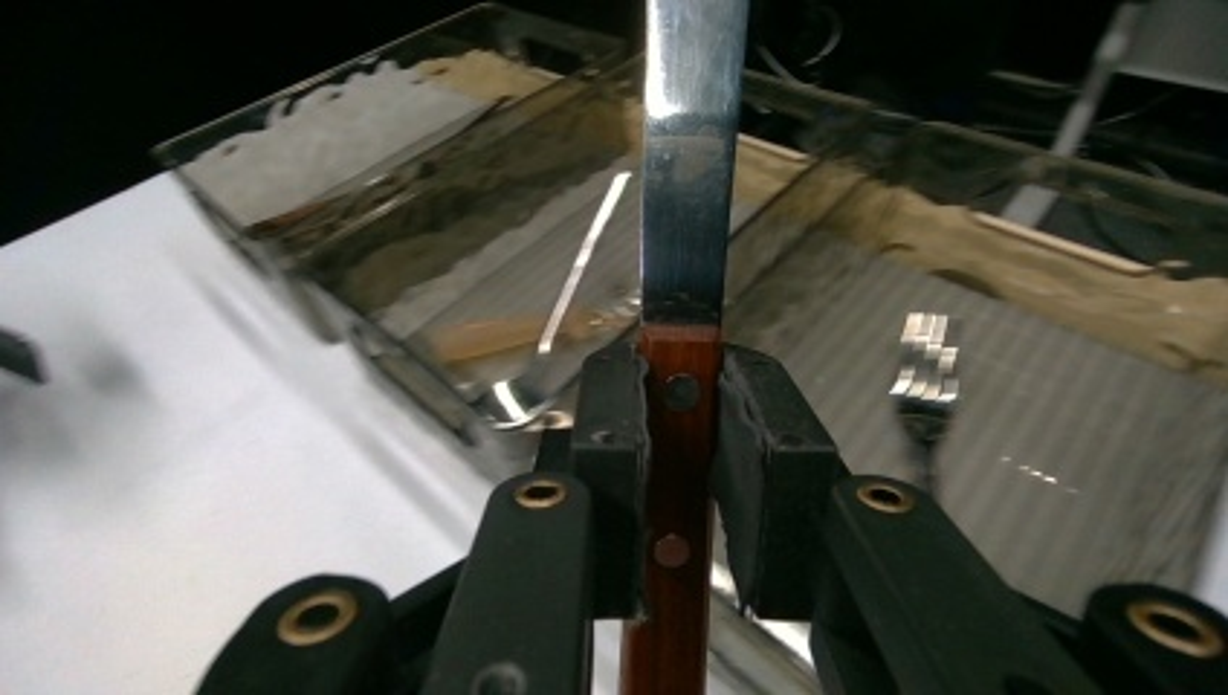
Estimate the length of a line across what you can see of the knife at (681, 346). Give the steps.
Physical size ≈ 1.1 cm
Opposite edges: (639, 345), (720, 348)
Size in the image = sqrt((720 - 639)^2 + (348 - 345)^2) = 81 px
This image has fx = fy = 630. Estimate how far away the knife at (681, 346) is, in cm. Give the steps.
Distance = focal length * physical size / size in the image = 630 * 1.1 / 81 = 8.6 cm
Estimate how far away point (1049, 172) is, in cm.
29.0
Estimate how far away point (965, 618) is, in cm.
5.1
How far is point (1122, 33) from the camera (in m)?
1.264
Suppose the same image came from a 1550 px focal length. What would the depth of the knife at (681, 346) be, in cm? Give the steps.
Distance = focal length * physical size / size in the image = 1550 * 1.1 / 81 = 21.0 cm
